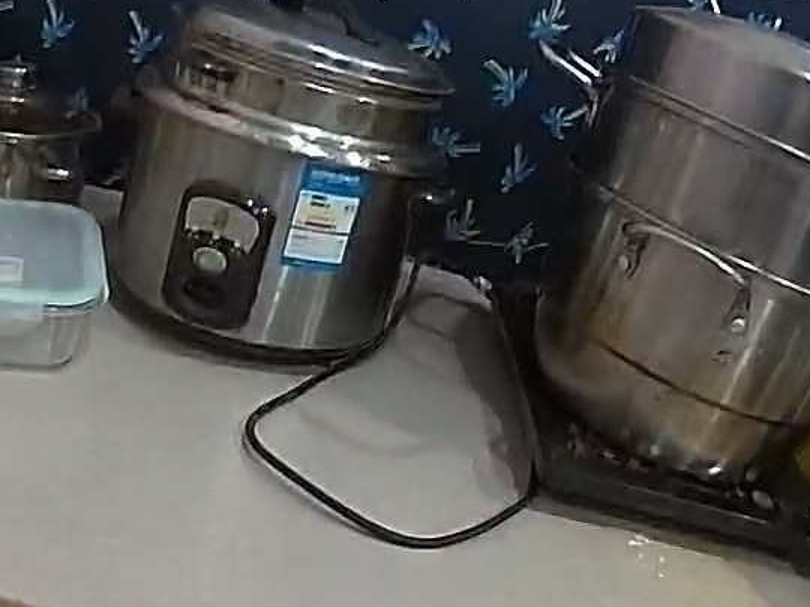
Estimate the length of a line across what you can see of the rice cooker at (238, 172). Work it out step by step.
Physical span ~ 23.2 cm
Endpoints: (134, 136), (416, 234)
Apparent span = sqrt((416 - 134)**2 + (234 - 136)**2) = 299 px
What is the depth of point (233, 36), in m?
0.621
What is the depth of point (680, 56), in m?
0.553
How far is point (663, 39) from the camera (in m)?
0.558
